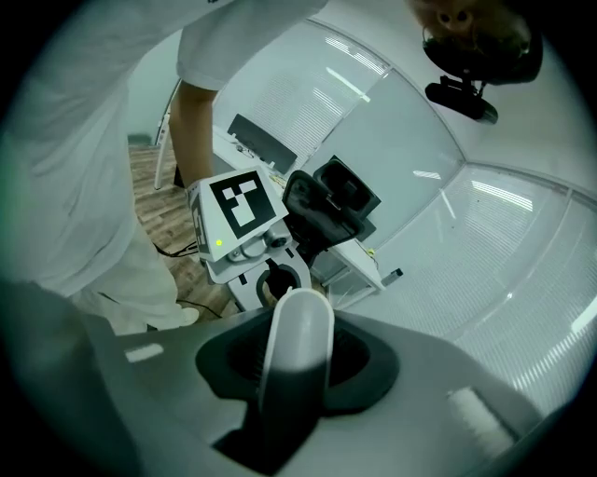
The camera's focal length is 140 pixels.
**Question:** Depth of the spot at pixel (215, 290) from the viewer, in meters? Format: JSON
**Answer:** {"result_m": 0.957}

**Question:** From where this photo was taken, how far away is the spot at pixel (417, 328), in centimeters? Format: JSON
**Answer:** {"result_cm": 67.6}

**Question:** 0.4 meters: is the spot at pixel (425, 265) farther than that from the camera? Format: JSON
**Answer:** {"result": true}

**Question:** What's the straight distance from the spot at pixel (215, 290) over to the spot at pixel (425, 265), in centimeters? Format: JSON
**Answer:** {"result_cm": 167.3}

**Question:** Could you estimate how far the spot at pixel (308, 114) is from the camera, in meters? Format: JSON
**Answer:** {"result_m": 1.044}

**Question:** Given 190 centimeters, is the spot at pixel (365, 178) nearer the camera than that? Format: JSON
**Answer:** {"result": true}

